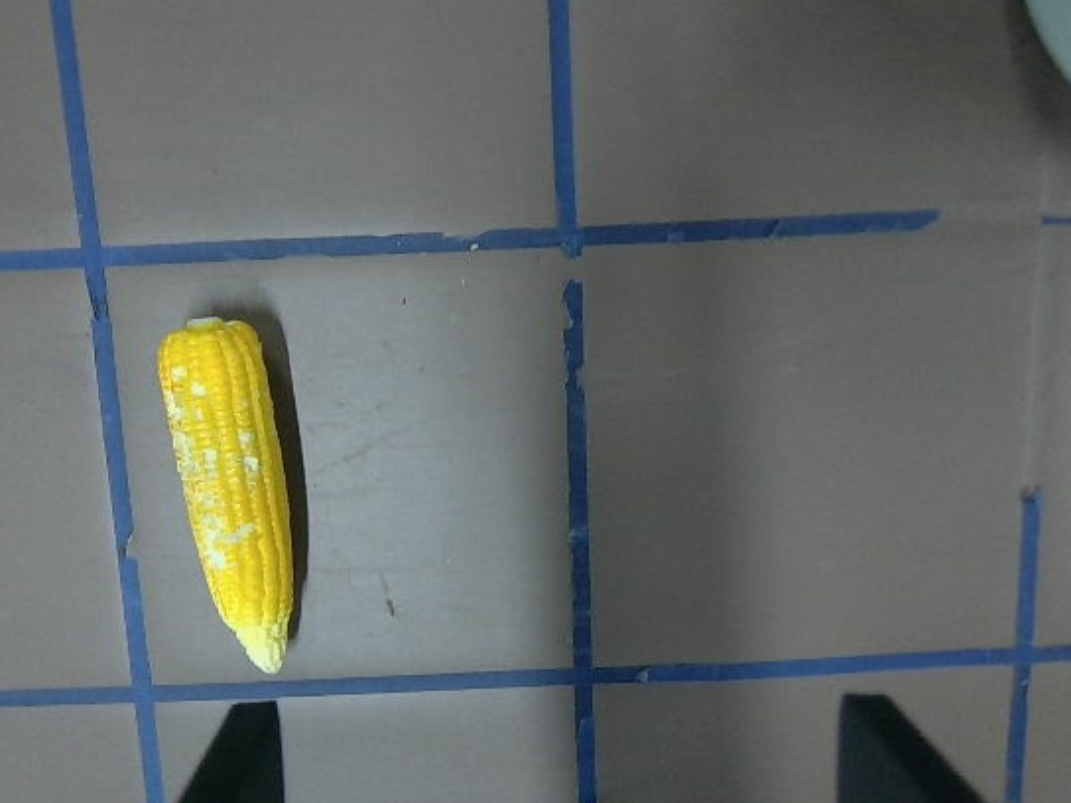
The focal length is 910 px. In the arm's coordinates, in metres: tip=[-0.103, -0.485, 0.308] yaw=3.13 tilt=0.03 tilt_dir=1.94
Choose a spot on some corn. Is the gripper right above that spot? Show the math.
Corn: pixel (221, 414)
Going straight down, the gripper lands at: (504, 421)
Gap right in the picture: about -0.133 m
Gap up in the picture: about 0.013 m
Picture right, in the arm's axes = (cos(yaw), sin(yaw)) = (cos(3.13), sin(3.13)) = (-1.000, 0.012)
Picture up, in the arm's axes = (-sin(yaw), cos(yaw)) = (-0.012, -1.000)
Move = gap right * picture right + gap up * picture up = -0.133 * (-1.000, 0.012) + 0.013 * (-0.012, -1.000) = (0.133, -0.015) m
Goal = tip + move = (-0.103, -0.485) + (0.133, -0.015) = (0.030, -0.500) m
Distance to move = sqrt(0.133^2 + (-0.015)^2) = 0.134 m
Lined up (within 0.02 m)? 0.134 >= 0.02, so no
